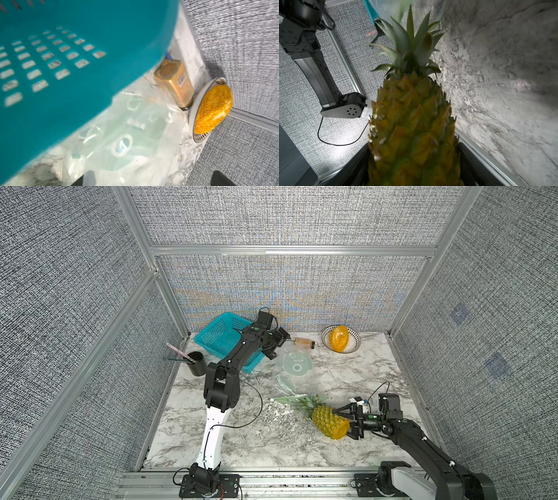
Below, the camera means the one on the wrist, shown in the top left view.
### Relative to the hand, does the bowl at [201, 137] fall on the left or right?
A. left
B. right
B

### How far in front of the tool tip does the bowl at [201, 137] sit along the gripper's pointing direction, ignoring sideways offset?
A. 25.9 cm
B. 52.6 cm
A

